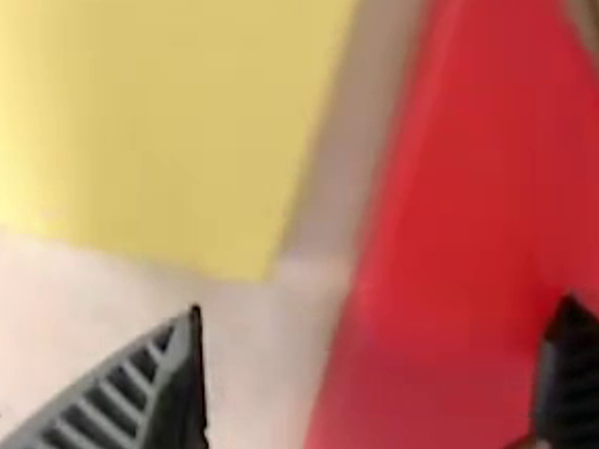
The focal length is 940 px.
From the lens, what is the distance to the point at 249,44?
3.99 inches

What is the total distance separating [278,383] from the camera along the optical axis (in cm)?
12.7

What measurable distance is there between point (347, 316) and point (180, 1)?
0.151 ft

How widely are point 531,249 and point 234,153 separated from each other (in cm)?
3.9

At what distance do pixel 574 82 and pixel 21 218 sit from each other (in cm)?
6.5

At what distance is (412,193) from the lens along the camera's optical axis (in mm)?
112

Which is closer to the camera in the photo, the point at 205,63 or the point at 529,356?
the point at 205,63

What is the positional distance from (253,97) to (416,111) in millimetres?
19

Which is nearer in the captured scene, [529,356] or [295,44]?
[295,44]

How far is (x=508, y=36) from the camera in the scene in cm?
10.4

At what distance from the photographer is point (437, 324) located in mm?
121

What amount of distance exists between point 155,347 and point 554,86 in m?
0.056

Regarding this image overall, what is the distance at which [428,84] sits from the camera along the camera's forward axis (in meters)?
0.107

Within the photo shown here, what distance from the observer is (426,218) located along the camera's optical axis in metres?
0.114

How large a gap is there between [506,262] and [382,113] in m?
0.025

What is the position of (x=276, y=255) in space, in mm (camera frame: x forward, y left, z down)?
(118, 3, 4)

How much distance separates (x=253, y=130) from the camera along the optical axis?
106mm

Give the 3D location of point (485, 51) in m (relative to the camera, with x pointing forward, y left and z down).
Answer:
(0.105, -0.021, -0.019)

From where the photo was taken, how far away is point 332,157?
11.3 centimetres

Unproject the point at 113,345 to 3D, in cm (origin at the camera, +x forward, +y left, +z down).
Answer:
(12.3, 2.4, 1.6)

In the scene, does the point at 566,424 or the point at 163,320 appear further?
the point at 163,320
